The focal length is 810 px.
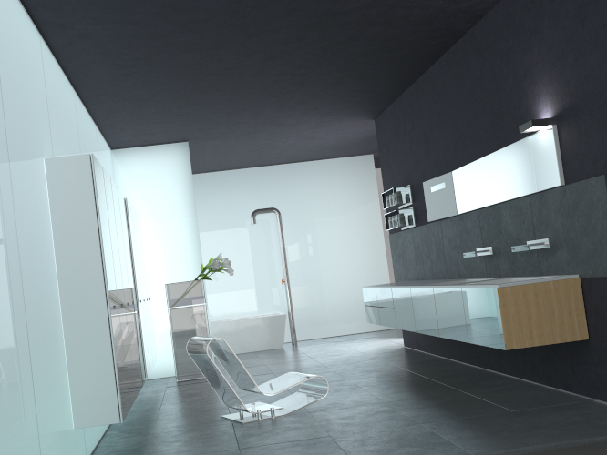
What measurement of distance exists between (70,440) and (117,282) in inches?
64.0

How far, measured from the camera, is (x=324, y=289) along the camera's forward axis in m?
17.1

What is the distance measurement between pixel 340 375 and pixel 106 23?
5.65 meters

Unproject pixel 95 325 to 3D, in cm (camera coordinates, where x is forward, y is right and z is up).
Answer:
(646, -169, -80)

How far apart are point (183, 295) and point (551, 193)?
252 inches

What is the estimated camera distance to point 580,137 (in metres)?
6.81

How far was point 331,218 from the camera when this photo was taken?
17.3 meters

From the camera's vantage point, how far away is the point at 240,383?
8.30 m

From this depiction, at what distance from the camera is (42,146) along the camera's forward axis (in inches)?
256

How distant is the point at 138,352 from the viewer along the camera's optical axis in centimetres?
871

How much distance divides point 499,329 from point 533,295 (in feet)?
1.34

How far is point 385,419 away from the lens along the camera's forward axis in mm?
7257

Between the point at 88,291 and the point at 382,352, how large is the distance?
7.20m

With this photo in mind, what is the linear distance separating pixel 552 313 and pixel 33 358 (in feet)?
14.1

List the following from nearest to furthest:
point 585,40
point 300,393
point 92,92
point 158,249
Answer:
point 585,40 → point 300,393 → point 92,92 → point 158,249

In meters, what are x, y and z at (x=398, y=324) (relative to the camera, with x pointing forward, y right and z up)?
(10.48, 1.22, -1.25)

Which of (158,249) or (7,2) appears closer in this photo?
(7,2)

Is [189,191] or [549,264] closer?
[549,264]

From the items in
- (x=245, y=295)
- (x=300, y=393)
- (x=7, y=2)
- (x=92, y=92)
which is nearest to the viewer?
(x=7, y=2)

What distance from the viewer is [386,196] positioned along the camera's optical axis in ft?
41.4

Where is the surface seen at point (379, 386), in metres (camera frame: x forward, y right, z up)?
(9.28, 0.87, -1.82)

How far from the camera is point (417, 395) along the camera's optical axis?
8.35 m

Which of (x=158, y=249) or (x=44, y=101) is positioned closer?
(x=44, y=101)
